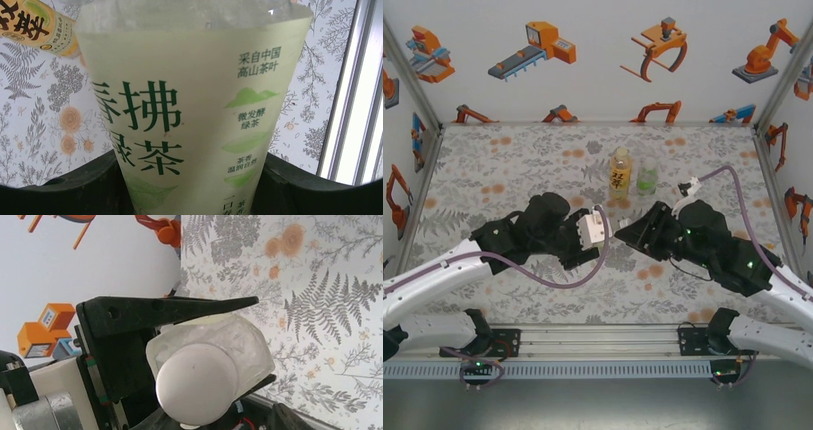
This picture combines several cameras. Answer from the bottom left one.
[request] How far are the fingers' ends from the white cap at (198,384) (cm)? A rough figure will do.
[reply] about 3 cm
